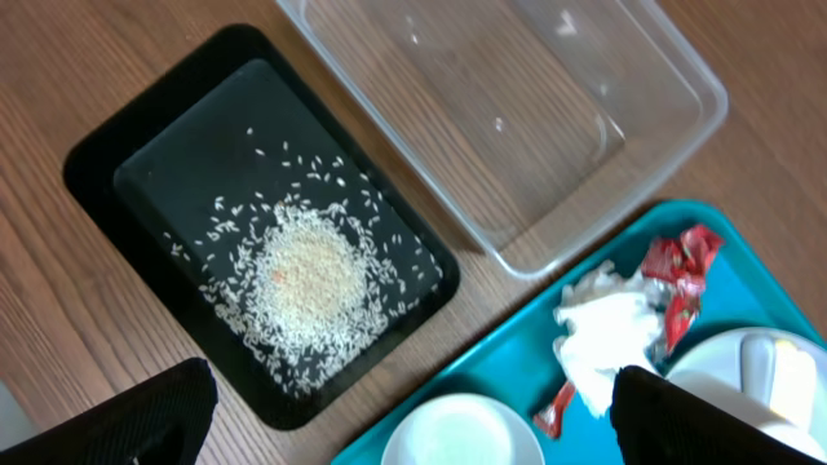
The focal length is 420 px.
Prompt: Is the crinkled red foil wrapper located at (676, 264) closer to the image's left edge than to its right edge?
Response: no

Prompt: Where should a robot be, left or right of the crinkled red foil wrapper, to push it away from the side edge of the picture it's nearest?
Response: right

